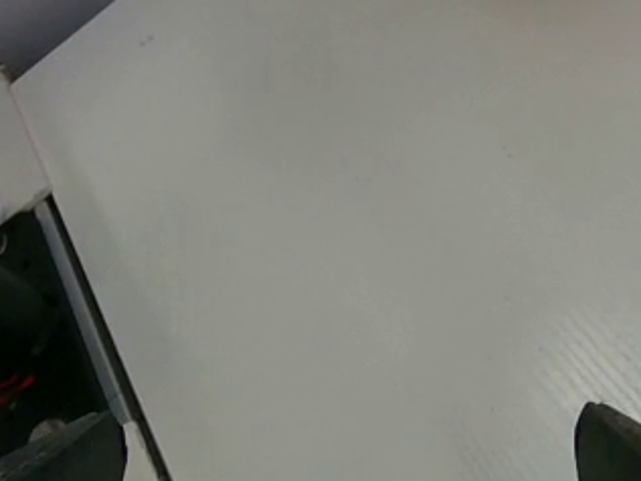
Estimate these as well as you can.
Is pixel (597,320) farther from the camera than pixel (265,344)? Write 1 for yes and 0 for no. 0
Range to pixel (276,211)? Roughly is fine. approx. 459mm
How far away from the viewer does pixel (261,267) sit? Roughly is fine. approx. 442mm
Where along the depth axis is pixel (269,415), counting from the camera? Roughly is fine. approx. 391mm
